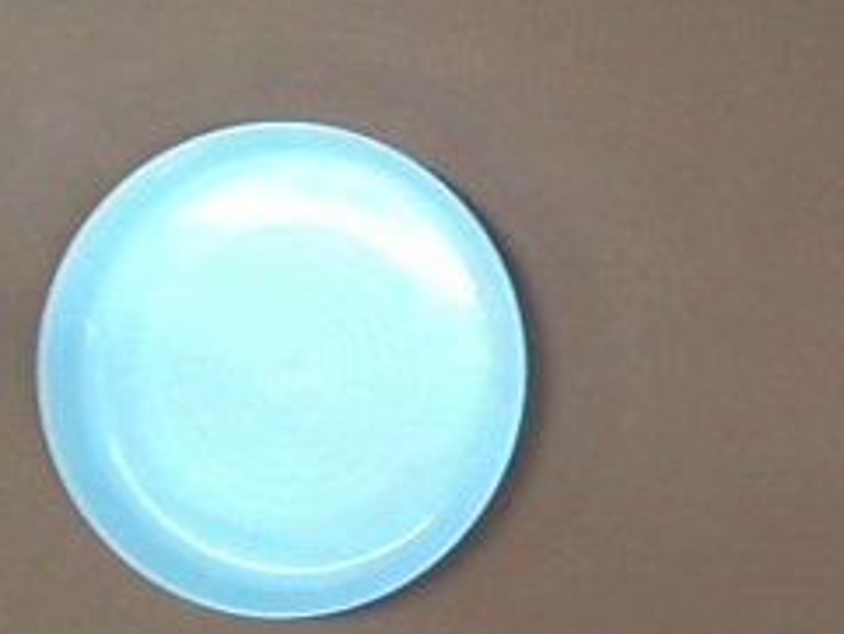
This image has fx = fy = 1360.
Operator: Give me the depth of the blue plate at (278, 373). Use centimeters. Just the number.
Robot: 51.9
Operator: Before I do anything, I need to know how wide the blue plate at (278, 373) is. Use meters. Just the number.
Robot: 0.187
